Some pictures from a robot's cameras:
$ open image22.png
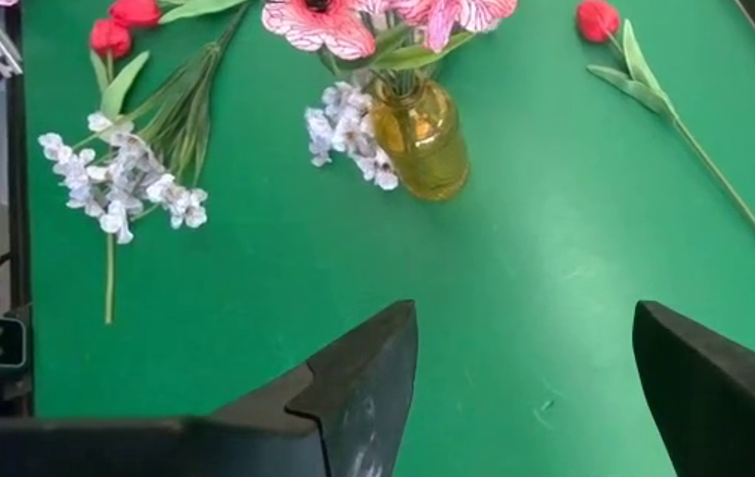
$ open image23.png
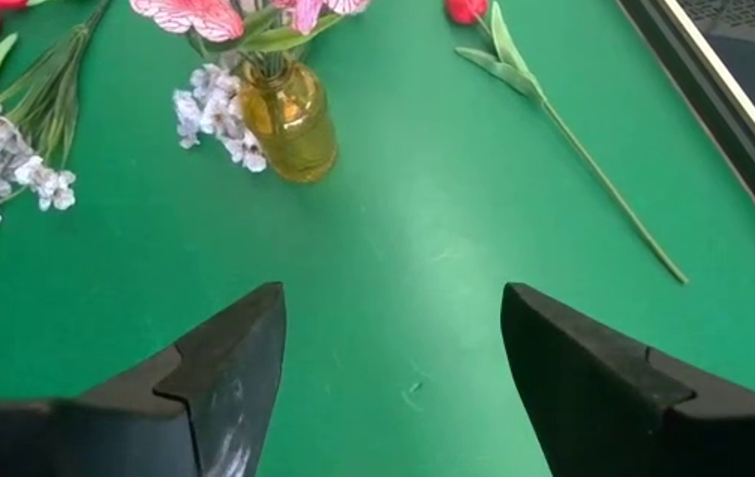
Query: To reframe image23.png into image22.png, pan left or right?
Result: Left
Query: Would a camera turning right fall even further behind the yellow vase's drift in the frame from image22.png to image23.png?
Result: Yes
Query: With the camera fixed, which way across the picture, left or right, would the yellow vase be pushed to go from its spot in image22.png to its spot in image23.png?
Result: Left
